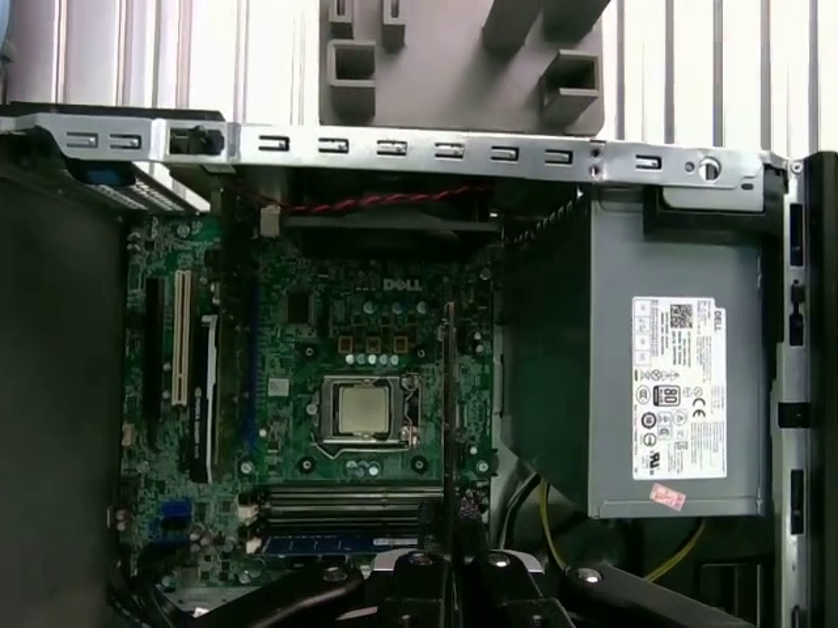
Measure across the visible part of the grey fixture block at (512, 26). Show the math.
Actual size ≈ 3.3 cm
Endpoints: (483, 26), (532, 26)
Size in pixels = 532 - 483 = 49 px
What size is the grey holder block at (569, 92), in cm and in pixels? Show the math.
Actual size ≈ 4.8 cm
Endpoints: (569, 51), (569, 123)
Size in pixels = 123 - 51 = 72 px
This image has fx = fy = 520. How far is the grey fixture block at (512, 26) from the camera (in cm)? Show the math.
Distance = focal length × actual size / size in pixels = 520 × 3.3 / 49 = 35.0 cm
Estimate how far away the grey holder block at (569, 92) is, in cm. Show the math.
Distance = focal length × actual size / size in pixels = 520 × 4.8 / 72 = 34.7 cm
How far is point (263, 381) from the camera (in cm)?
34.4
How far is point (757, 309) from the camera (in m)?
0.224
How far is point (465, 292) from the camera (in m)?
0.358
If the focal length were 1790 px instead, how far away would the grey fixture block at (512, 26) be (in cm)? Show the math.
Distance = focal length × actual size / size in pixels = 1790 × 3.3 / 49 = 120.6 cm
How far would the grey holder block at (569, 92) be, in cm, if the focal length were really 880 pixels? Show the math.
Distance = focal length × actual size / size in pixels = 880 × 4.8 / 72 = 58.7 cm
